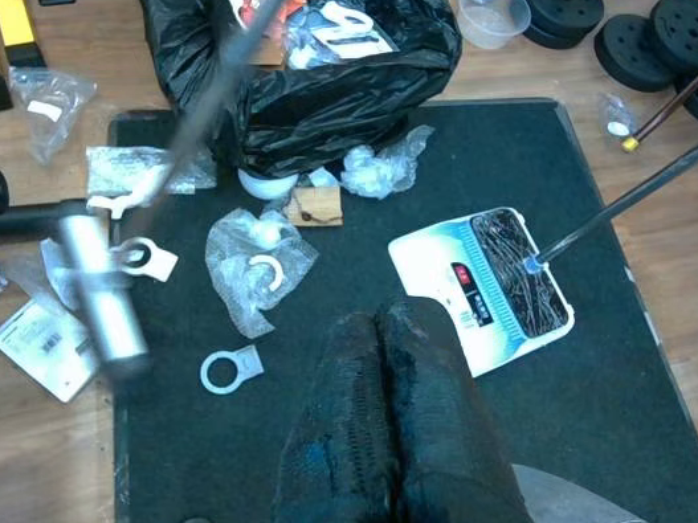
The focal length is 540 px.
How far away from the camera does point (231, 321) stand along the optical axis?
2.599ft

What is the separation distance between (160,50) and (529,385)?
748 mm

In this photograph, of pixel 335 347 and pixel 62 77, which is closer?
pixel 335 347

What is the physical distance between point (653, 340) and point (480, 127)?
0.500m

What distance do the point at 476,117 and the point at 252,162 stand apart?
48.2 cm

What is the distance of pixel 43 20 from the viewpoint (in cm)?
90.9

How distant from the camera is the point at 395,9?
34.19 inches

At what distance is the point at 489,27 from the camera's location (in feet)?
3.666

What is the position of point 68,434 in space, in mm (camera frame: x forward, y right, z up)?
(704, -365, -226)

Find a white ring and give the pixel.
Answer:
(233, 370)

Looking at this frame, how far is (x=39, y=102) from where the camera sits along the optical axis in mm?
821

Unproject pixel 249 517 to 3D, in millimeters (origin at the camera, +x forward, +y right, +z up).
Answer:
(717, -130, -337)

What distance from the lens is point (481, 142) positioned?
1.012 meters

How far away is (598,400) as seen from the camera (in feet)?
2.941

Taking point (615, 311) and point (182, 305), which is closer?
point (182, 305)

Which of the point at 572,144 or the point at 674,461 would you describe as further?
the point at 572,144

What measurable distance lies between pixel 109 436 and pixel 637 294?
0.905 metres

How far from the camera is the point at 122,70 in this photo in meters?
0.899
